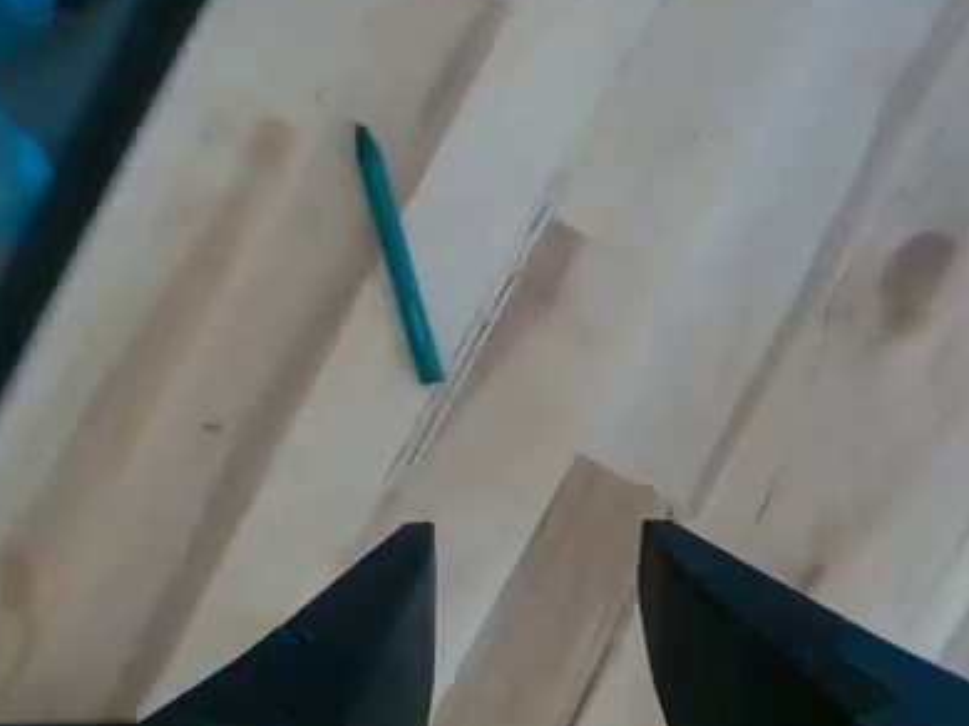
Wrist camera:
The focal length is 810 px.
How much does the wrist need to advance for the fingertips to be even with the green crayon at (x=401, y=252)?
~177 mm.
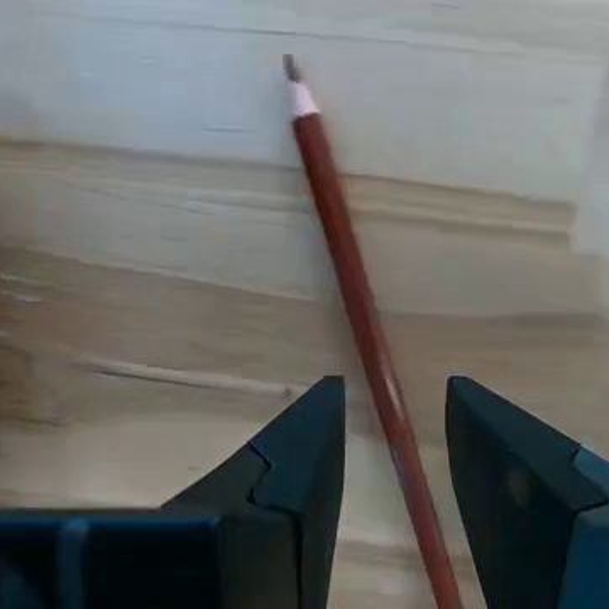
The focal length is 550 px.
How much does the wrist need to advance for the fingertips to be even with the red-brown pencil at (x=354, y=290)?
~34 mm.
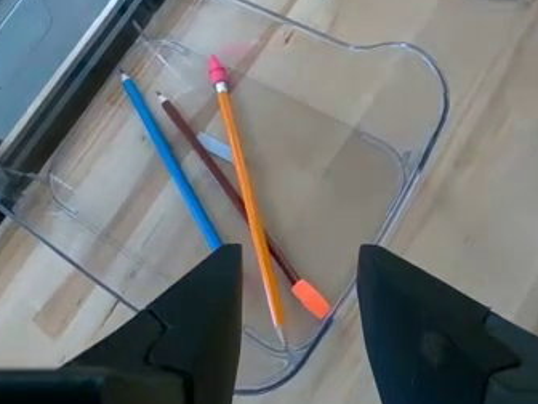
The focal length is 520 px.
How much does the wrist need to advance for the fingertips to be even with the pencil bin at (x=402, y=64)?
~254 mm.
